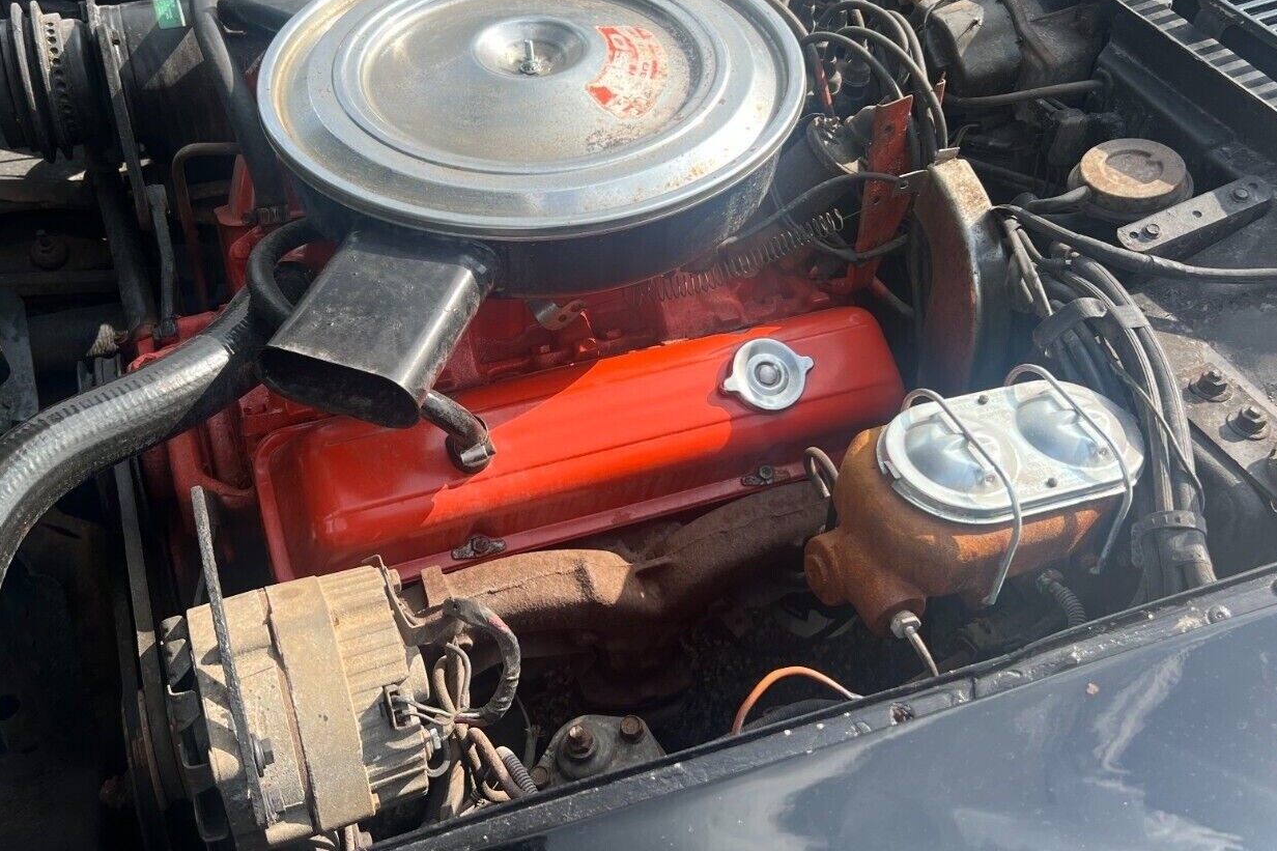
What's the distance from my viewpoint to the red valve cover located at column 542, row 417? 100.0 cm
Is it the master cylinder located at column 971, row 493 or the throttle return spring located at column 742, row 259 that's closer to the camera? the master cylinder
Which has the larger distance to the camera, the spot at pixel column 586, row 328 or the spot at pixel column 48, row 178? the spot at pixel column 48, row 178
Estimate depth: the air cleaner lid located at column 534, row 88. 97.4 cm
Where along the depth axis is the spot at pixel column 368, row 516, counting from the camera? 95.4 cm
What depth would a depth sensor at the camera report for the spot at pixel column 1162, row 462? 88.4 cm
